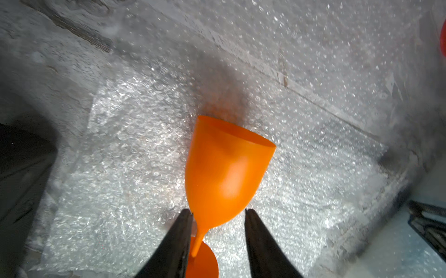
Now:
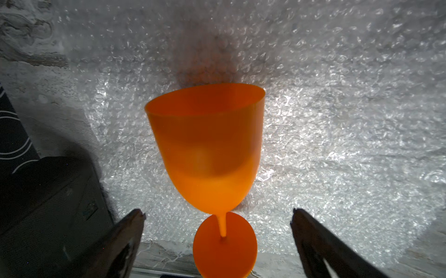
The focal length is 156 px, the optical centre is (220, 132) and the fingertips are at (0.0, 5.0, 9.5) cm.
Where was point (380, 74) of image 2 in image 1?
[312, 153]
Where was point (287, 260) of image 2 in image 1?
out of view
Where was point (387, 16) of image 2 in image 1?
[319, 126]
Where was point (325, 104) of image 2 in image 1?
[286, 161]
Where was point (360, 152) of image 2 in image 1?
[295, 198]
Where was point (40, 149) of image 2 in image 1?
out of view
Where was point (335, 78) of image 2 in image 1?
[294, 147]
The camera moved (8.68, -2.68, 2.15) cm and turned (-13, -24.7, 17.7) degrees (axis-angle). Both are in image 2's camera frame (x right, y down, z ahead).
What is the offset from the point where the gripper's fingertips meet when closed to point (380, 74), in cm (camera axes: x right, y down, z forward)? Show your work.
Same point in image 1: (312, 153)
Lens distortion: small
Corrected for the turn = (312, 153) rotated by (13, 24.7, -17.7) degrees = (445, 60)
Shift in x = 445 - 380 = 65 px
Pixels from centre = 445 - 220 = 225 px
Depth = (focal length * move right - pixels from centre * move ahead) / shift = (156 * 8.68 - 225 * 2.15) / 65 = (1354.08 - 483.75) / 65 = 870.33 / 65 = 13.4 cm
Right of the camera ~ 13.8 cm
Down from the camera ~ -4.6 cm
From the fingertips = (right, down, depth) - fingertips = (13.8, -4.6, 13.4) - (0.0, 5.0, 9.5) = (13.8, -9.6, 3.9) cm
Between the fingers? no
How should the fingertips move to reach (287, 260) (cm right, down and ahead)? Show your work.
Same point in image 1: out of view, so can't triangulate
Depth ~ 25.5 cm
Right of the camera ~ 11.1 cm
Down from the camera ~ 19.6 cm
From the fingertips = (right, down, depth) - fingertips = (11.1, 19.6, 25.5) - (0.0, 5.0, 9.5) = (11.1, 14.6, 16.0) cm
Between the fingers? no
